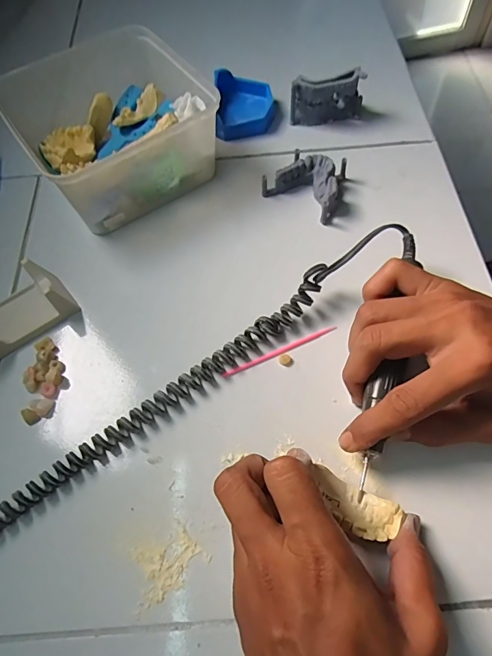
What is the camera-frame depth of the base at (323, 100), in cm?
41.9
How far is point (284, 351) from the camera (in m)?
0.314
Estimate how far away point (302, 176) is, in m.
0.369
